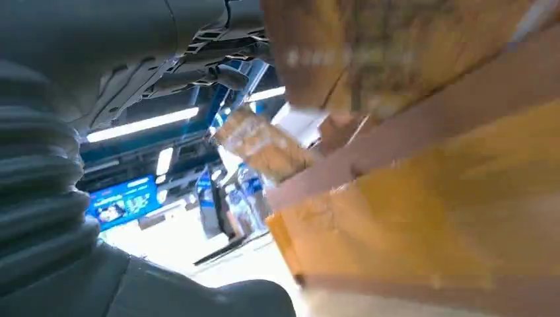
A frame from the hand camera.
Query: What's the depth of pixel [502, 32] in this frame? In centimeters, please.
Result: 6.4 cm
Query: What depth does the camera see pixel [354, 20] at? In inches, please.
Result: 2.8 in
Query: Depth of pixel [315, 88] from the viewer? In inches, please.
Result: 3.8 in
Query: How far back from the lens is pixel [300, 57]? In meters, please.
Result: 0.088 m
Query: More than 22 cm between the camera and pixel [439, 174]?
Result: No
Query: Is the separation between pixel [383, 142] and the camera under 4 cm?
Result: No
